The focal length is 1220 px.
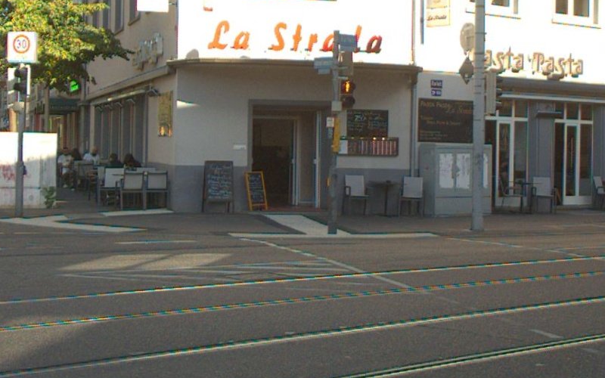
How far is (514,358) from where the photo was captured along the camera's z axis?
880cm

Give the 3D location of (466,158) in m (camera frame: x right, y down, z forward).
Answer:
(3.90, -0.70, 29.22)

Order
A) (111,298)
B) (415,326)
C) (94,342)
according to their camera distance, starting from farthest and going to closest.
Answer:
(111,298) → (415,326) → (94,342)

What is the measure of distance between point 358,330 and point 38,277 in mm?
4662

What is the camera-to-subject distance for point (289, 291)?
12669 millimetres

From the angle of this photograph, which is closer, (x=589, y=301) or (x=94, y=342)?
(x=94, y=342)

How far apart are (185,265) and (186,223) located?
31.3 ft

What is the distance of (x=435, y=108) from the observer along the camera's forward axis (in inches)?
1154

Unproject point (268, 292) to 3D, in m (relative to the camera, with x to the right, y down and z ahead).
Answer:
(-0.35, 0.99, 12.42)

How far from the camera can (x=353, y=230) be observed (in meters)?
24.3

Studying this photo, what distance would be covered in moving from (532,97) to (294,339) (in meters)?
22.8

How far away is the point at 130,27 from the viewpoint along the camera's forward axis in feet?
114

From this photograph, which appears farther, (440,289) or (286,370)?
(440,289)

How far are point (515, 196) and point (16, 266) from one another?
697 inches

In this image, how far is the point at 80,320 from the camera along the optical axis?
10.2 m

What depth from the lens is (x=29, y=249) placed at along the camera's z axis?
1720cm

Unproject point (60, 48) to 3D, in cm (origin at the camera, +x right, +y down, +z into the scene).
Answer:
(-579, -320, 2901)

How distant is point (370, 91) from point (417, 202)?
109 inches

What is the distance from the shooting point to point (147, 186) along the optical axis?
90.2 feet

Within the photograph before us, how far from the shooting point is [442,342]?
31.0 feet

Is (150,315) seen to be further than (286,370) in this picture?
Yes

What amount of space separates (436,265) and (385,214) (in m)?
12.3

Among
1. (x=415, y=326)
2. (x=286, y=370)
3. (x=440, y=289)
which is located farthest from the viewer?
(x=440, y=289)
